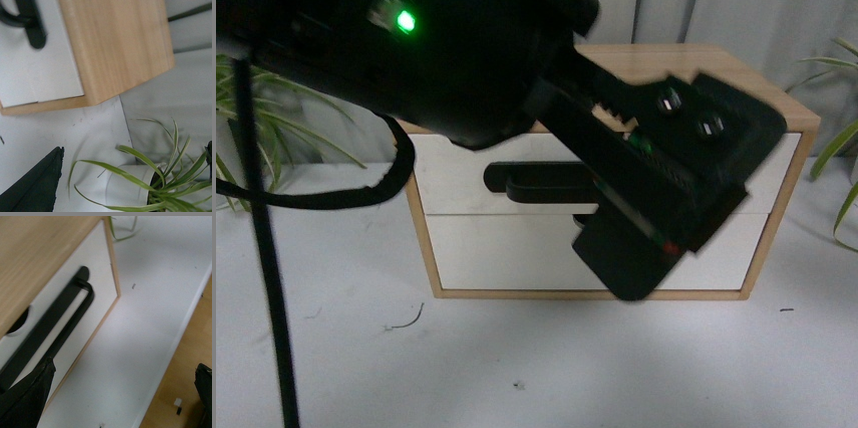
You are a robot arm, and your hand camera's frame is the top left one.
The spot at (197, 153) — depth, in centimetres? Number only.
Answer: 43.9
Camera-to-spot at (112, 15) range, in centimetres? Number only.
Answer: 19.0
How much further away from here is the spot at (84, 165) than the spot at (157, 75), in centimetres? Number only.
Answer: 14.5
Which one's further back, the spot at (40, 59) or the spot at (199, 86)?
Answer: spot at (199, 86)
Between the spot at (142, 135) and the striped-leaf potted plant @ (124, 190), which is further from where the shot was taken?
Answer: spot at (142, 135)
